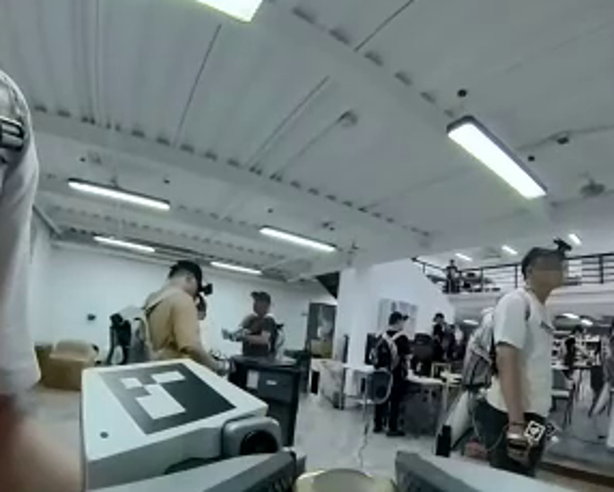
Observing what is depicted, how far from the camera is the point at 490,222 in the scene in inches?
145.21

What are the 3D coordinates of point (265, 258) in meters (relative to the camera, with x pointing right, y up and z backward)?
(-0.675, -0.199, -5.246)

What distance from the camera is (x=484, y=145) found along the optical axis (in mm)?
1884

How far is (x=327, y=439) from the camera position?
3.357m

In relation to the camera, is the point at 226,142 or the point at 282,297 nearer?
the point at 226,142

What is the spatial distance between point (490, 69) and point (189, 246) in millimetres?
4686

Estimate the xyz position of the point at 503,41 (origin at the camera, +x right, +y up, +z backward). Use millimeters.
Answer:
(1029, 1162, -1485)

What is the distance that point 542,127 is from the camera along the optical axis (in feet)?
6.628

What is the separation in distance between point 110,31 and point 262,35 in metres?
1.031

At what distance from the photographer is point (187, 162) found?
325.6 cm

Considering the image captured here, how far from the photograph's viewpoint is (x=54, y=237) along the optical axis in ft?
15.934

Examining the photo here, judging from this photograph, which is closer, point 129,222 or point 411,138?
point 411,138

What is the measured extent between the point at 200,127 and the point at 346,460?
11.265 ft

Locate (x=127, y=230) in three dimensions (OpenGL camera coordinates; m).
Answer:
(-2.861, 0.295, -4.989)

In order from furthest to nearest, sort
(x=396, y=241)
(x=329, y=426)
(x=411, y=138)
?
1. (x=396, y=241)
2. (x=329, y=426)
3. (x=411, y=138)

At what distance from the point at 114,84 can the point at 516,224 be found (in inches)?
165.35

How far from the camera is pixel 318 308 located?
16.899 ft

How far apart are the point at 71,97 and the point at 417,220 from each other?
400.6cm

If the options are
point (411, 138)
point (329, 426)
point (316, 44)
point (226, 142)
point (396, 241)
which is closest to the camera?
point (316, 44)

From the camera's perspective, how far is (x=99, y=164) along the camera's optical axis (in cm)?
367.0

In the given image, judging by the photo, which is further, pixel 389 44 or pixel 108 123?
pixel 108 123

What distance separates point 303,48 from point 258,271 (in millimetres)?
3898

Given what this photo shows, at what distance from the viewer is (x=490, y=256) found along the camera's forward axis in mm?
4756
